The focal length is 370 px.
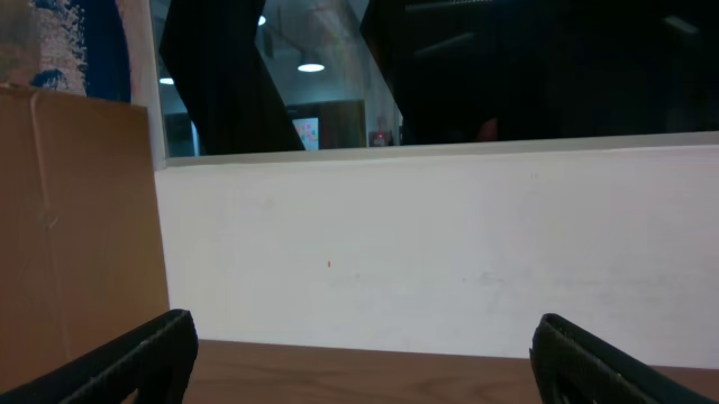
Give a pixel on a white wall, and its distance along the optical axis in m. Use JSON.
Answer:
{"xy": [449, 247], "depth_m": 0.632}

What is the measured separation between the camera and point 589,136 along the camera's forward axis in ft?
1.989

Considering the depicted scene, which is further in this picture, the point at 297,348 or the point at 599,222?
the point at 297,348

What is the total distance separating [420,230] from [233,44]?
0.498 metres

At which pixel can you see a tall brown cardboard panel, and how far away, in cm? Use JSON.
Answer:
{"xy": [66, 225], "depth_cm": 53.4}

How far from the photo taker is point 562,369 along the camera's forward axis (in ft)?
0.268

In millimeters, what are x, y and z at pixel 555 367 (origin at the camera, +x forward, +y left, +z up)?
(84, -45, -39)

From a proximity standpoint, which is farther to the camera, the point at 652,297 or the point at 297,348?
the point at 297,348

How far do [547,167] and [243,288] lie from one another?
0.597 metres

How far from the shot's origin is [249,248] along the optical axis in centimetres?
70.7

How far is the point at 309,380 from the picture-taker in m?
0.602

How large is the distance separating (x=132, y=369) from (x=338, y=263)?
609 mm

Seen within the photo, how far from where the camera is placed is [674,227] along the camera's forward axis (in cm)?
56.2

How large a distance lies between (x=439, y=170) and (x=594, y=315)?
14.03 inches

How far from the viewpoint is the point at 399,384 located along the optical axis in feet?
1.907

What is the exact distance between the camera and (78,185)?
55.1 centimetres

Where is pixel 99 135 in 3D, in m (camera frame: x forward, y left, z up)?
(0.589, 0.428, 0.110)

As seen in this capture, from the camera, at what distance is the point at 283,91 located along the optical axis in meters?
0.689

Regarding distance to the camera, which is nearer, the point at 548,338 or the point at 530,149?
the point at 548,338
